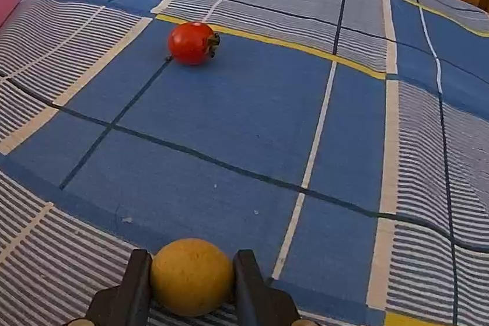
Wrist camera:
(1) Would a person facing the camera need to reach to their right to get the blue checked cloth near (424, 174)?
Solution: No
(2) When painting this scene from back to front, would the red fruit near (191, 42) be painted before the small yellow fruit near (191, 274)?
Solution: Yes
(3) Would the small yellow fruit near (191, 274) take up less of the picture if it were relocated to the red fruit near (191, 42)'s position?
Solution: Yes
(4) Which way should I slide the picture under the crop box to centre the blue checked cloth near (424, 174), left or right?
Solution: Left
